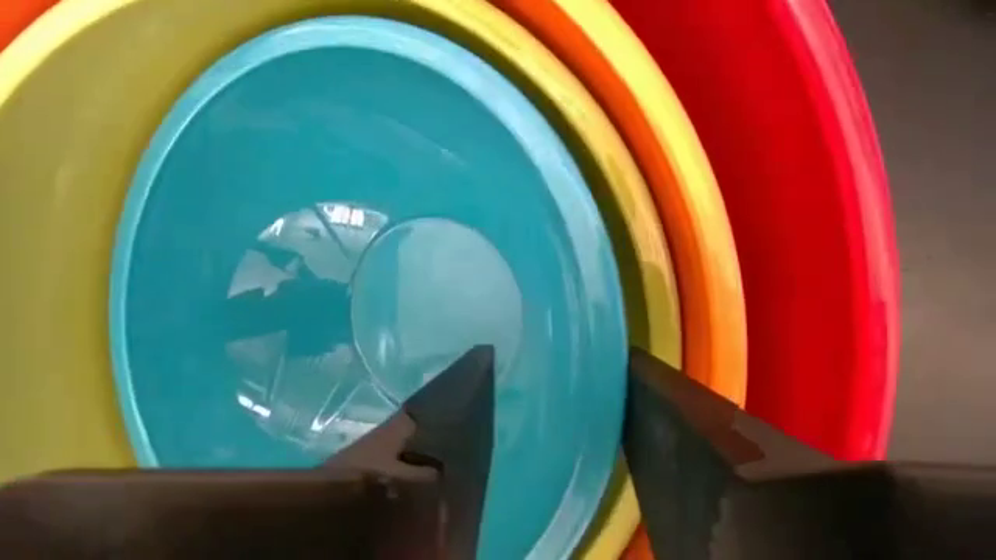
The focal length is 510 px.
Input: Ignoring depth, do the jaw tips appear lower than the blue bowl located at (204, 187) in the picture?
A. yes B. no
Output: A. yes
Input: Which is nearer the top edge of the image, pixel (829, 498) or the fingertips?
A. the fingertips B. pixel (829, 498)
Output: A. the fingertips
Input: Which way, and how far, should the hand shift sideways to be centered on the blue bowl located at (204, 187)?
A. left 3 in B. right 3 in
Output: A. left 3 in
